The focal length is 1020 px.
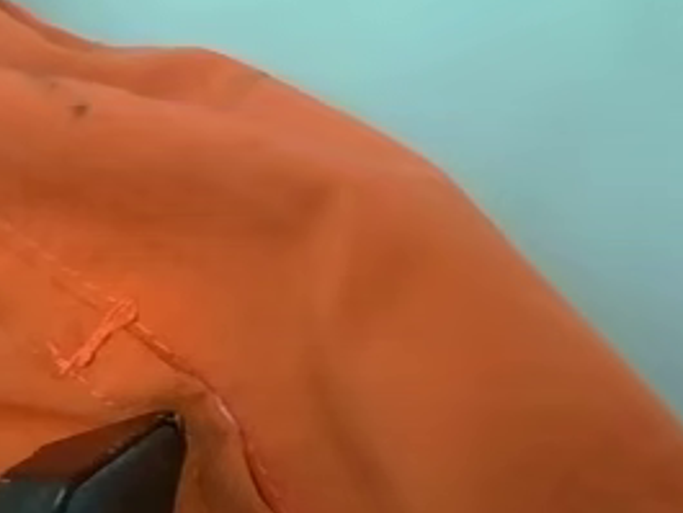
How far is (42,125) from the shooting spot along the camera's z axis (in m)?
0.11

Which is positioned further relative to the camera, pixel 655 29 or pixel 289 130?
pixel 655 29

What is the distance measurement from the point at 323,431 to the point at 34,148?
4.4 centimetres

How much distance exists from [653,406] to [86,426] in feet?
0.18

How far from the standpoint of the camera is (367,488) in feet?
0.30

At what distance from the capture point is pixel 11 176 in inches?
4.48

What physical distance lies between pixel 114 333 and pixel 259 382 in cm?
1.6

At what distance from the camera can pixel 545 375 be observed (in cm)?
8.9

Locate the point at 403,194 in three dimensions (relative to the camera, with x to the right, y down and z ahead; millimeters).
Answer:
(6, -6, 102)

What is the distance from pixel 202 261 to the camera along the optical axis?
105 millimetres

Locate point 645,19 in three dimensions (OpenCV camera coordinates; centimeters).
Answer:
(4.1, -3.2, 14.2)

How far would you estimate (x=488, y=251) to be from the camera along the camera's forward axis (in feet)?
0.32

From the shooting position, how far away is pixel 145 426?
94 mm

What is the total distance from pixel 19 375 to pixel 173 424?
1.8 centimetres

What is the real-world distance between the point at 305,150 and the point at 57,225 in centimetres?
2.8

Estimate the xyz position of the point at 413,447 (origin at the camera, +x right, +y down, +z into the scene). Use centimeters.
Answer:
(0.6, 1.7, 9.1)

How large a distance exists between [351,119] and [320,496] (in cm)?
4.2

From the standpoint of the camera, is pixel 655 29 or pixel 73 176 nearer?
pixel 73 176

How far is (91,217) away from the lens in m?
0.11

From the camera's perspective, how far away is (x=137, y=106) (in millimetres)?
112
